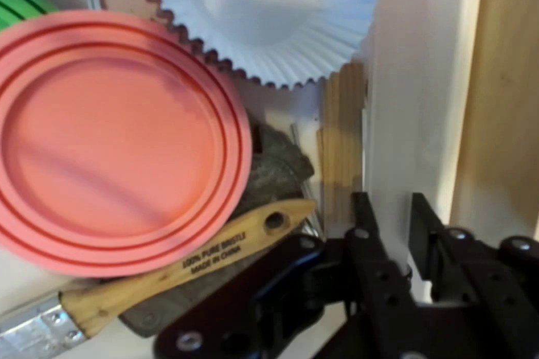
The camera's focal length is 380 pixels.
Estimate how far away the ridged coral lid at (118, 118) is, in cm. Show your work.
Physical size ≈ 9.1 cm
Edges: (118, 13), (118, 276)
Size in pixels = 276 - 13 = 263 px
Depth = focal length × physical size / size in pixels = 380 × 9.1 / 263 = 13.1 cm
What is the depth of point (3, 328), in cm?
13.5
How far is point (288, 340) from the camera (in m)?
0.111
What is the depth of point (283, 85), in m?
0.128
